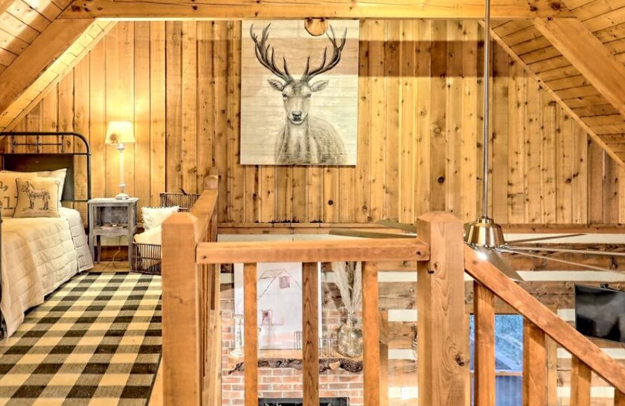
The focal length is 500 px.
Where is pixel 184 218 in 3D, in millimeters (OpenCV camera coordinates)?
(-328, 38, 1254)

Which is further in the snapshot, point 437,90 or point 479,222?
point 437,90

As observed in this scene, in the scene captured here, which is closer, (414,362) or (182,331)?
(182,331)

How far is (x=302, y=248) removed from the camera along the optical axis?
1.34 meters

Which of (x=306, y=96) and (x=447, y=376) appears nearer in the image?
(x=447, y=376)

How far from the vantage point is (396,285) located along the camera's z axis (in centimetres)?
526

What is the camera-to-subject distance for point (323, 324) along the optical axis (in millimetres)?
5041

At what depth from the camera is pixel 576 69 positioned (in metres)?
4.47

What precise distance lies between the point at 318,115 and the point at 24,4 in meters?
2.86

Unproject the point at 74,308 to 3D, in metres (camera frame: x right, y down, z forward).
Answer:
(-1.63, 0.72, 3.29)

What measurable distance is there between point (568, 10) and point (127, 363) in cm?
366

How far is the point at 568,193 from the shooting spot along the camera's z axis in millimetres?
5483

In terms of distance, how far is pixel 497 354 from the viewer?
575 cm

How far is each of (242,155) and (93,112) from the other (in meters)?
1.53

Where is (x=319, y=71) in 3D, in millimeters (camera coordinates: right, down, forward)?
(57, -1293, 4881)

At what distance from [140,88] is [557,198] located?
4.28 m

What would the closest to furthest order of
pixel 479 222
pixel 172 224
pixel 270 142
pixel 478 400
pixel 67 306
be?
pixel 172 224, pixel 478 400, pixel 479 222, pixel 67 306, pixel 270 142

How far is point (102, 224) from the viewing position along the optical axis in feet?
14.3

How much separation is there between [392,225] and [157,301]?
1965mm

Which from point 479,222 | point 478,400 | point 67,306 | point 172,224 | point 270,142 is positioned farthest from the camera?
point 270,142

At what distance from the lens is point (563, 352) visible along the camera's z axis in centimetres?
585

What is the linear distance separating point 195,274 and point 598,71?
3714 millimetres

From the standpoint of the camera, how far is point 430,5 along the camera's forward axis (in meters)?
3.75
